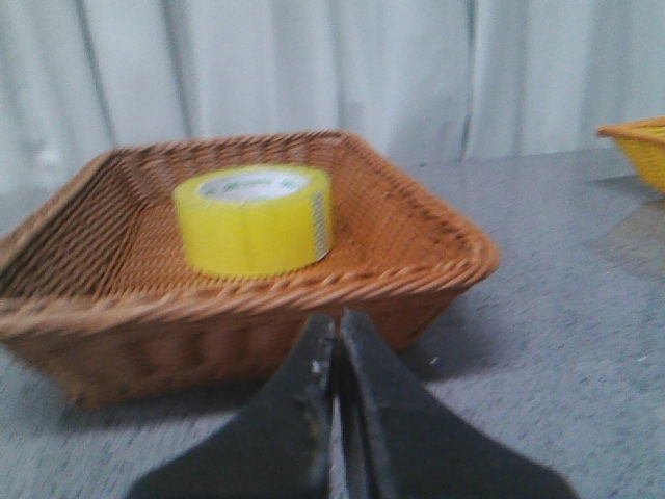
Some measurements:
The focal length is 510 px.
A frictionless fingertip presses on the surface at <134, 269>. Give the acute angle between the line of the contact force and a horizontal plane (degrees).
about 88 degrees
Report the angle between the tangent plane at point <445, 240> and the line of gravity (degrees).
about 27 degrees
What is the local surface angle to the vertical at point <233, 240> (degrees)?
about 2 degrees
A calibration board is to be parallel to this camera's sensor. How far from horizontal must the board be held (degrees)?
about 66 degrees
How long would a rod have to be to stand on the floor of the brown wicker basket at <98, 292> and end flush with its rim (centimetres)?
about 5.8 centimetres
